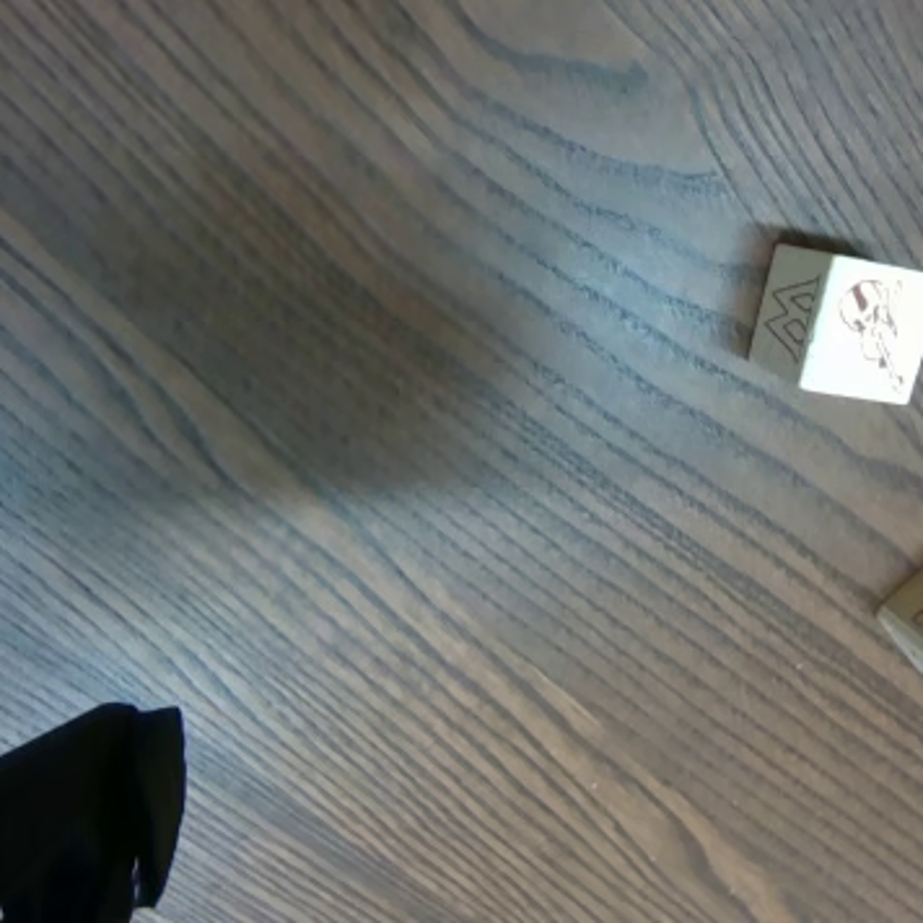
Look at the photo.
Q: Which vertical way does the arm shift, in its camera's picture, to aim straight at the cream cube @ column 843, row 325?
A: Up
Q: From where this photo was taken, how far away is the cream cube @ column 843, row 325 (millimeters)? Roughly is fine.
A: 190 mm
Q: The gripper must shift which way to line up with the cream cube @ column 843, row 325, left or right?
A: Right
